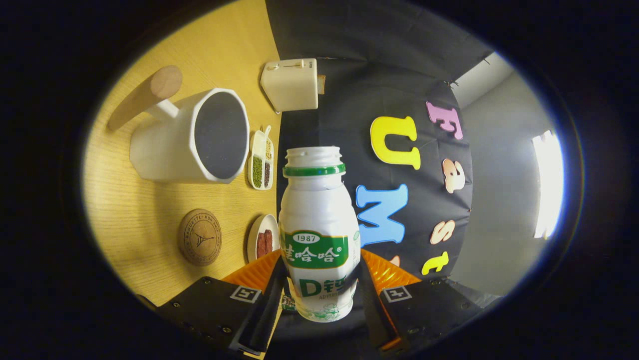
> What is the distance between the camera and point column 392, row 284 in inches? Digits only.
3.0
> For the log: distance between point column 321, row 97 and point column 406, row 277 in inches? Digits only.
39.5
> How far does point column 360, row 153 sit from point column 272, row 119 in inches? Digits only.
18.9
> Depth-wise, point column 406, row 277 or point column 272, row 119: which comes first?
point column 406, row 277
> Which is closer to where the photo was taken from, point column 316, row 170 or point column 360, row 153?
point column 316, row 170
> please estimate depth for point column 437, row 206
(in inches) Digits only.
32.1
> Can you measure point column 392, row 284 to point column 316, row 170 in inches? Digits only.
3.6
